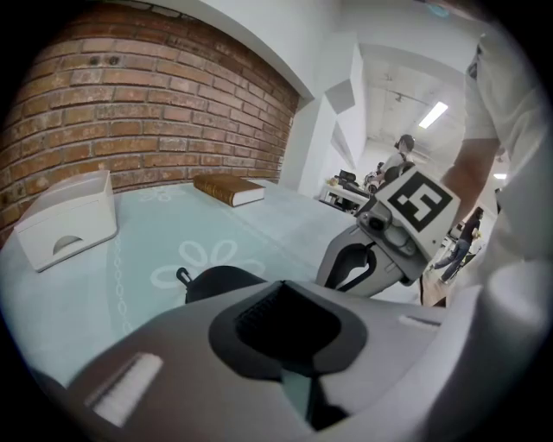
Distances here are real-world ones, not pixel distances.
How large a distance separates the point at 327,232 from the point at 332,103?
1093mm

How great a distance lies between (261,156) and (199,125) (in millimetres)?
423

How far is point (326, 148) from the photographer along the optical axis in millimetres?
1031

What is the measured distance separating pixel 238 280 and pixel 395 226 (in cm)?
17.4

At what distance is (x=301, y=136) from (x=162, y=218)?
3.138ft

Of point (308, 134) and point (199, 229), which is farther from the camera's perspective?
point (308, 134)

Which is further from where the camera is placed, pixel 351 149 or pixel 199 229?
pixel 351 149

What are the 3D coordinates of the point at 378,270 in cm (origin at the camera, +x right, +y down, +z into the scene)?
(10.6, 5.4, 11.2)

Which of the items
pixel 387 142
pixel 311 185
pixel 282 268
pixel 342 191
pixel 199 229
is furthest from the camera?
pixel 387 142

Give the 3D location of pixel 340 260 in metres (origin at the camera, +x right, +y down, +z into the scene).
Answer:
(0.080, 0.052, 0.154)

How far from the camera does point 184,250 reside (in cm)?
17.8

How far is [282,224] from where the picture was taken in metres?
0.338

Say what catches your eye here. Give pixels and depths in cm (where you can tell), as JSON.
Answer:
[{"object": "white box", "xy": [65, 225]}, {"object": "brick wall", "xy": [146, 113]}, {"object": "brown book", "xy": [229, 188], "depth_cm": 35.9}]

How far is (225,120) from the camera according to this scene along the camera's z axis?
49.3 cm

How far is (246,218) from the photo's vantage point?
31.7cm

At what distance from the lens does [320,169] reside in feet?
3.640

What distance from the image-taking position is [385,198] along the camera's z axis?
4.71 inches

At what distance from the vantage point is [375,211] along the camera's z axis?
0.124 m
